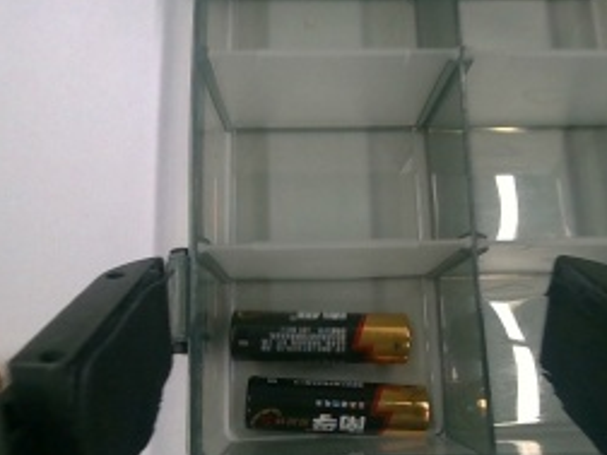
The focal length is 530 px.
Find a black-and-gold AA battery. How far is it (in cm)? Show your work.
Location: (333, 335)
Edges: (232, 334), (410, 339)
Span in the image = sqrt((410 - 232)^2 + (339 - 334)^2) = 178 px
Real span ≈ 4.9 cm
Distance from the camera = focal length * real span / span in the image = 530 * 4.9 / 178 = 14.6 cm
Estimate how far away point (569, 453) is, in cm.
11.7
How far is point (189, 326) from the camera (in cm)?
11.6
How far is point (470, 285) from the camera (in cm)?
12.1
